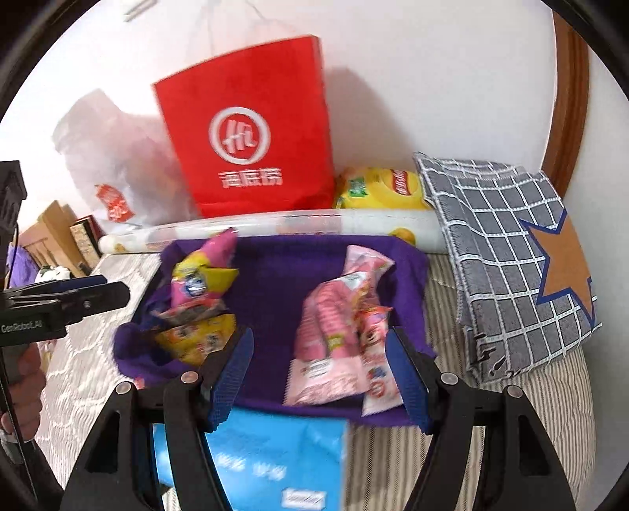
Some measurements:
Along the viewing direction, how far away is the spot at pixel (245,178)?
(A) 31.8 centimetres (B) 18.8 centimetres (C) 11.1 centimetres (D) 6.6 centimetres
A
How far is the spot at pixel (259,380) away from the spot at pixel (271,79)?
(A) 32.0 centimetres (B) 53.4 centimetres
A
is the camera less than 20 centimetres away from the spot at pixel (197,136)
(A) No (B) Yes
A
